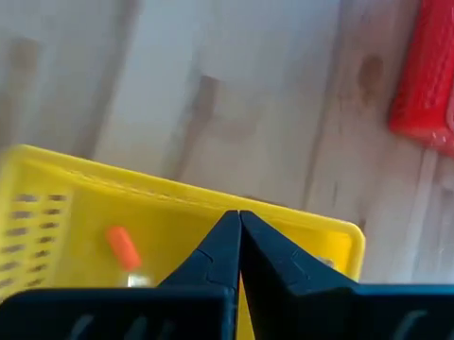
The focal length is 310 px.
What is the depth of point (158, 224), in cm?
17.2
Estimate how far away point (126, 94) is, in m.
0.171
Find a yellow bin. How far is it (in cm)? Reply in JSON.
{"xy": [62, 196], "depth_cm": 16.2}
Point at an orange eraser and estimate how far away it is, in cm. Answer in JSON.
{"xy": [117, 236], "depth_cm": 16.6}
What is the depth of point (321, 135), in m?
0.194
